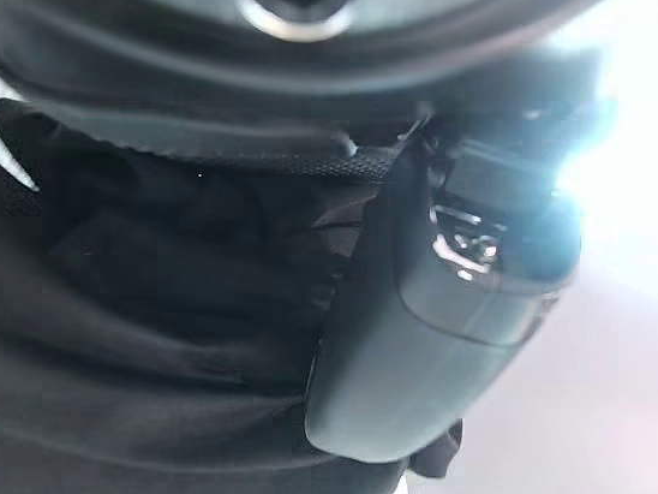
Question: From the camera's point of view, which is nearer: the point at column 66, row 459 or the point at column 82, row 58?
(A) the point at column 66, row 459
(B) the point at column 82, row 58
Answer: B

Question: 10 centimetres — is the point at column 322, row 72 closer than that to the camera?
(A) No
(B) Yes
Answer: B

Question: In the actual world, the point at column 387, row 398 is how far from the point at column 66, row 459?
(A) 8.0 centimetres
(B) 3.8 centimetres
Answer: A

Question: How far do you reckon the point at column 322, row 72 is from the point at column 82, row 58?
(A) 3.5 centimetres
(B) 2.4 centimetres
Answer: A

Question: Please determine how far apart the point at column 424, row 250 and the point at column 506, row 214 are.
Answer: 1.6 centimetres

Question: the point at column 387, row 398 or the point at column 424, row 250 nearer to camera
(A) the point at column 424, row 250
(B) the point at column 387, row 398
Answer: A

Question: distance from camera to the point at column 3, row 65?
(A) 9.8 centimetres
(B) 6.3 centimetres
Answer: B

